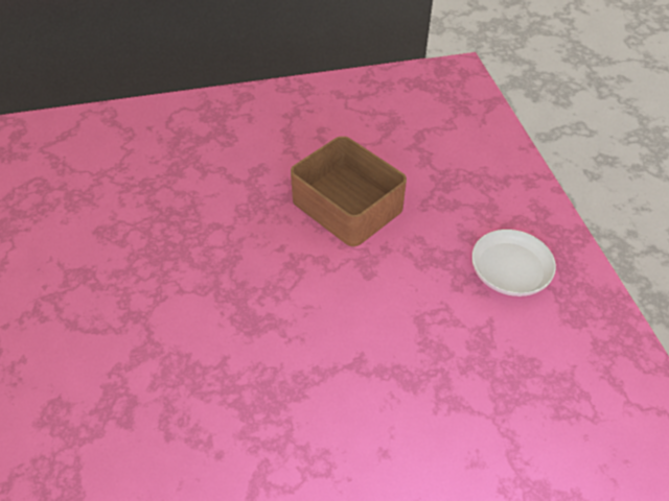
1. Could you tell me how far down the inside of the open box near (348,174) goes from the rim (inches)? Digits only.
1.9
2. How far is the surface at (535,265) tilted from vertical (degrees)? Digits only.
89
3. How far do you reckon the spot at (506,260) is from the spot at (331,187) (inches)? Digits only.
9.3
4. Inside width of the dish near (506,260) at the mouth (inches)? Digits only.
3.5
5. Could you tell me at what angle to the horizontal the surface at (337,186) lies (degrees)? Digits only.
0
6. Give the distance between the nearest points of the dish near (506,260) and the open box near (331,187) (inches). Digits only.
4.1
